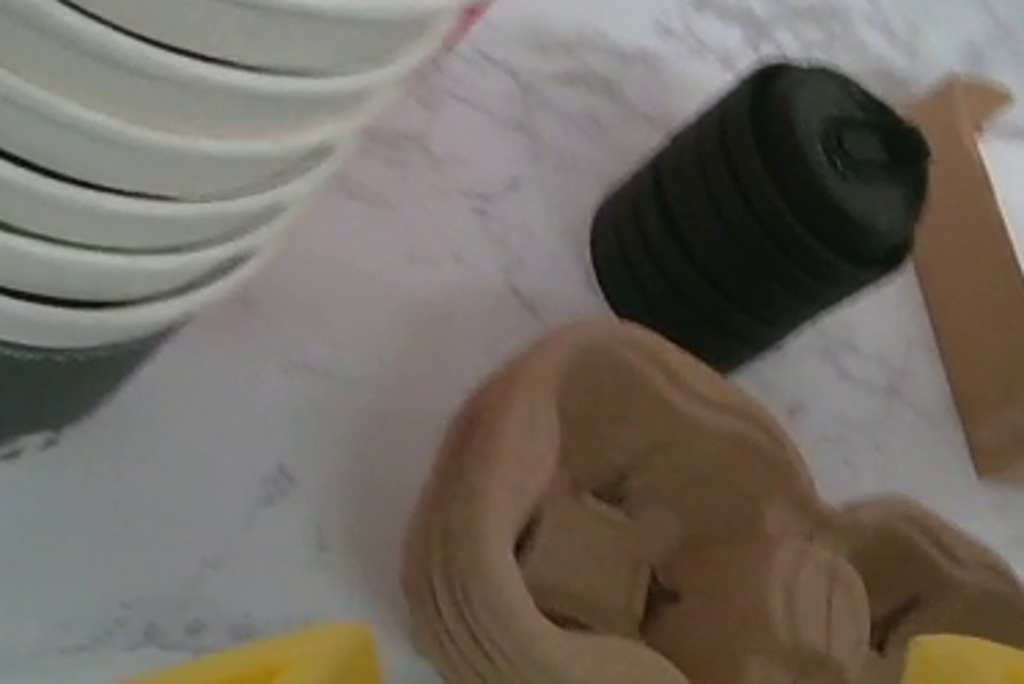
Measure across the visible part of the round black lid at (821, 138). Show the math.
Physical size ≈ 7.6 cm
Edges: (757, 74), (913, 229)
Size in pixels = √((913 − 757)² + (229 − 74)²) = 220 px
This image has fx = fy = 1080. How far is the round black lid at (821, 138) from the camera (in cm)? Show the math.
Depth = focal length × physical size ÷ size in pixels = 1080 × 7.6 ÷ 220 = 37.3 cm
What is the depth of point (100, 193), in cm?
14.9
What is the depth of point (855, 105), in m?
0.383
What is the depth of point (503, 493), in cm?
24.8
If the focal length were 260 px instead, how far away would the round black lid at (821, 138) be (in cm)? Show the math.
Depth = focal length × physical size ÷ size in pixels = 260 × 7.6 ÷ 220 = 9.0 cm
